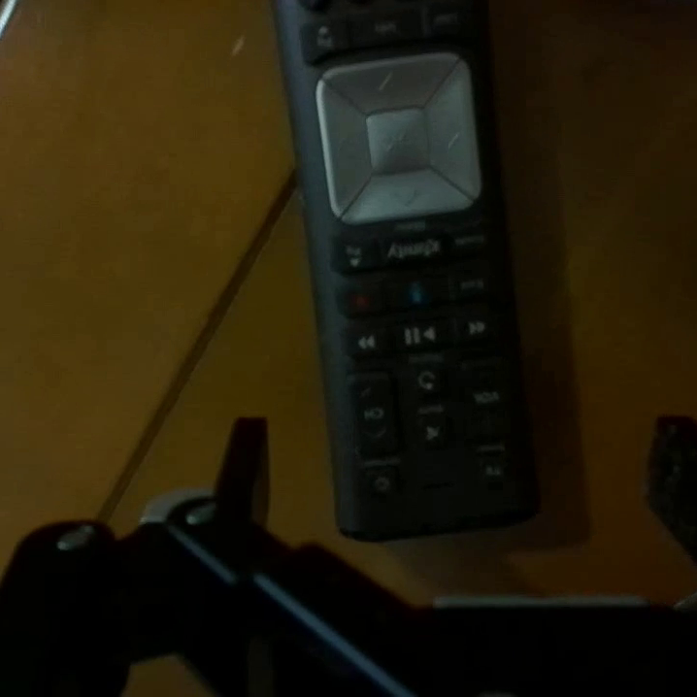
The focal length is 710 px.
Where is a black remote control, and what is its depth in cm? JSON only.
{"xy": [386, 72], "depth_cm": 15.5}
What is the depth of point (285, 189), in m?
0.185
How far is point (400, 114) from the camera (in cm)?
15.6
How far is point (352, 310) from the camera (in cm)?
16.3
